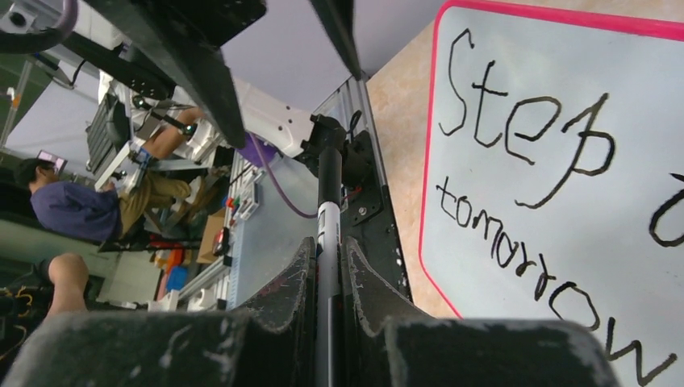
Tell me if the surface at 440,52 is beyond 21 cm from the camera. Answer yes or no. Yes
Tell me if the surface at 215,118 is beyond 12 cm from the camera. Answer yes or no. Yes
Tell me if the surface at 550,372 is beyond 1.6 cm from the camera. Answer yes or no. Yes
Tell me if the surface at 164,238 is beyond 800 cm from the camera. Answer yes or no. No
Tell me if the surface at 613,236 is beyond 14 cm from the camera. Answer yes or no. Yes
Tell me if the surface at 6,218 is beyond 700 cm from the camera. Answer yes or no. No
